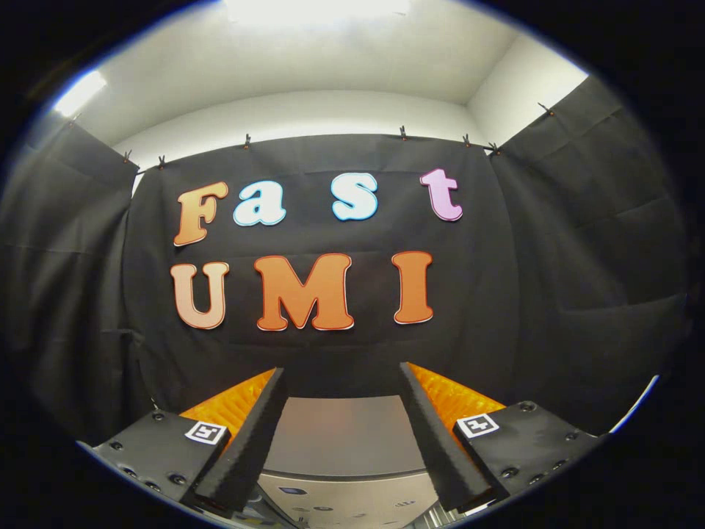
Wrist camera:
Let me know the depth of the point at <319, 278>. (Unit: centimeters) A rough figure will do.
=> 89cm
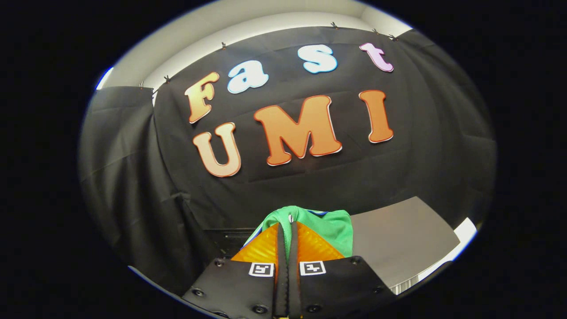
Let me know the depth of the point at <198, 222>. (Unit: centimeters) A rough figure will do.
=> 79cm
